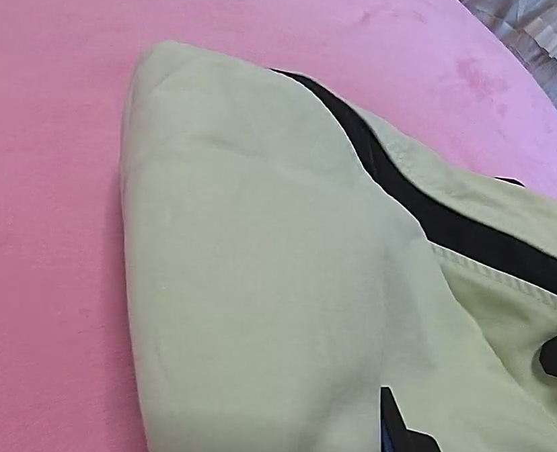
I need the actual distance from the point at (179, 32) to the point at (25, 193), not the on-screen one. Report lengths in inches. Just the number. 8.8
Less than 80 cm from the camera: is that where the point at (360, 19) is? Yes
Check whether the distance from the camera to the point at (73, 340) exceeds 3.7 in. Yes
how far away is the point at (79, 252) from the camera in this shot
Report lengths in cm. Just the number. 20.6
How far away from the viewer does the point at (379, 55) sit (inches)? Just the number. 17.4
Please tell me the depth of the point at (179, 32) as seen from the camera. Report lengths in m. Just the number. 0.360
